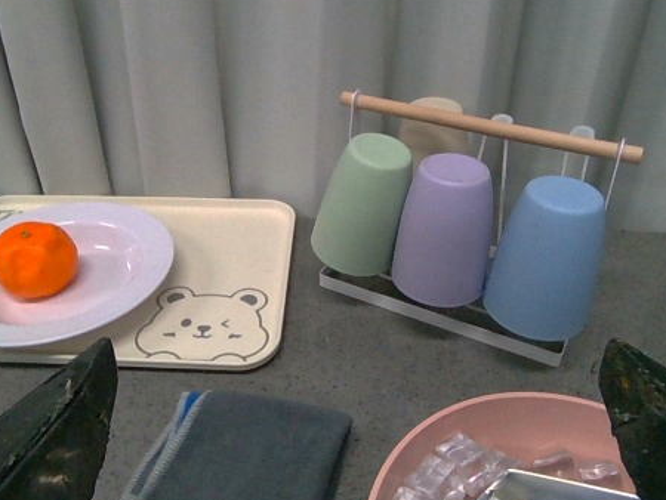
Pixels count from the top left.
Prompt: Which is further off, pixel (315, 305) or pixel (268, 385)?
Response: Pixel (315, 305) is further away.

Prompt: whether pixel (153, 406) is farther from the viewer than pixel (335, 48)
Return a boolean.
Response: False

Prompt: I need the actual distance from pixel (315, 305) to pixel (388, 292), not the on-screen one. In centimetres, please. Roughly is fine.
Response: Best guess: 7 centimetres.

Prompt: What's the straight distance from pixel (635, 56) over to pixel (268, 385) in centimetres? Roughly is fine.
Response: approx 52 centimetres

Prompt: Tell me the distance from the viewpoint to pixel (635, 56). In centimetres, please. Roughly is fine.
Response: Looks like 64 centimetres.

